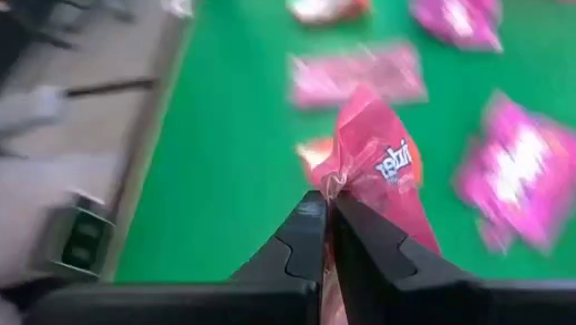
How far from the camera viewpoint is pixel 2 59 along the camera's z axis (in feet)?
6.395

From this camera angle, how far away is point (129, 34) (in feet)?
6.635

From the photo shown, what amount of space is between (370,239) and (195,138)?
0.938 feet

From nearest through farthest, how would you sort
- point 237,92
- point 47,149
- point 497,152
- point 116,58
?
point 497,152 → point 237,92 → point 47,149 → point 116,58

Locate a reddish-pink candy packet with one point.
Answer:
(383,168)

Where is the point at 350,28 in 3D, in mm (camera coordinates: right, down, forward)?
(63, -135, 357)

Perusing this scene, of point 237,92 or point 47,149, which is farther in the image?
point 47,149

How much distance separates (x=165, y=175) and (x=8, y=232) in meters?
0.415

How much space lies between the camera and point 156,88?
39.6cm

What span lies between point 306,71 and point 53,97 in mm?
538

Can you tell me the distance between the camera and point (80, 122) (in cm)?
171.4

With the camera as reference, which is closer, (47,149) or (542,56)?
(542,56)

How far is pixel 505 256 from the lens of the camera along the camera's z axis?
0.215 metres

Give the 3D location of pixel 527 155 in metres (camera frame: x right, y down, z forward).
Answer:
(0.158, -0.004, 0.230)

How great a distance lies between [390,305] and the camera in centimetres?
6.2

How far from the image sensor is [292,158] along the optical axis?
11.62 inches

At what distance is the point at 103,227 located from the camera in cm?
29.3
